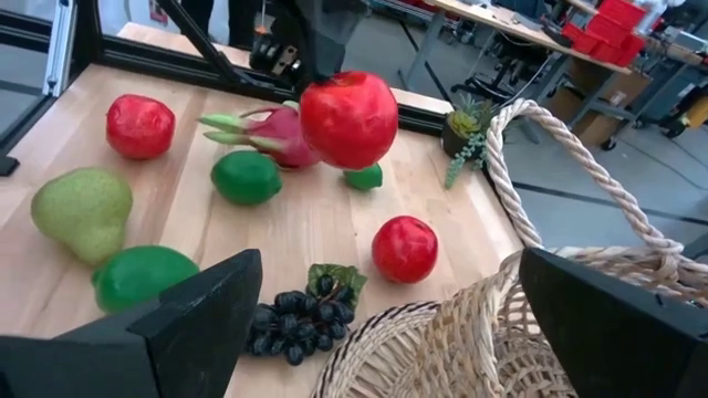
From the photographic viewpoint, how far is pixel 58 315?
30.9 cm

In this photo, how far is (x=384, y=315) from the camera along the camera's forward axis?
0.408 metres

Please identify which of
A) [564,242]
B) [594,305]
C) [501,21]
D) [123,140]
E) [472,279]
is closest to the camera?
[594,305]

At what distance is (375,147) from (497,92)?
10.491 ft

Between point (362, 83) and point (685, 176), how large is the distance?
15.091ft

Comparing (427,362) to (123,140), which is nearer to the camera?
(427,362)

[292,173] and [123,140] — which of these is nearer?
[123,140]

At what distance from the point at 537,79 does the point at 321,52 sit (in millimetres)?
3505

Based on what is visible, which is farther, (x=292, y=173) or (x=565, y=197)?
(x=565, y=197)

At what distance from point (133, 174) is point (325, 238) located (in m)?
0.253

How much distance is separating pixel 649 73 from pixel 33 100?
3868 millimetres

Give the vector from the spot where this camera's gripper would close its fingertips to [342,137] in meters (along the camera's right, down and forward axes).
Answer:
(-0.020, -0.065, 0.155)

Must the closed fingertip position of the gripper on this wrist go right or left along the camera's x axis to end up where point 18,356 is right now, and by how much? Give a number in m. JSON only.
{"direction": "left", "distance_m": 0.047}

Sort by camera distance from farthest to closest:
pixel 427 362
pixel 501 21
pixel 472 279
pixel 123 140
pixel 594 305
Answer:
pixel 501 21 > pixel 472 279 > pixel 123 140 > pixel 427 362 > pixel 594 305

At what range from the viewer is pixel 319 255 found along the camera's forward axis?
0.445 meters

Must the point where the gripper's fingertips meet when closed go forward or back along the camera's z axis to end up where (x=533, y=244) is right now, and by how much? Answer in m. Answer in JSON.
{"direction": "forward", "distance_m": 0.123}

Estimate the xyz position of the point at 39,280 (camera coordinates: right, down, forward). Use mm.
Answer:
(-290, 73, 324)

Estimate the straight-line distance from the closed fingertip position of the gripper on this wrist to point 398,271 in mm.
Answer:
319

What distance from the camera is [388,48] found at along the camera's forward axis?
3.406 metres

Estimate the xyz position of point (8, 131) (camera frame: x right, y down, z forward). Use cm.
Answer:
(-41.8, -8.5, 42.7)

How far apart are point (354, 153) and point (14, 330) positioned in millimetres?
315

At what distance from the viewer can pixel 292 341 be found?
0.329 meters

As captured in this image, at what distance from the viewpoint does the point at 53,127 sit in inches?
17.87

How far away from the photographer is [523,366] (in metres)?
0.408

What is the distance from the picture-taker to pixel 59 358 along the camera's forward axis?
0.141ft

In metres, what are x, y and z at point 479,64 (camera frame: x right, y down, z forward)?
(1.227, -1.350, 3.521)

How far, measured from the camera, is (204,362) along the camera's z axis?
0.075 metres
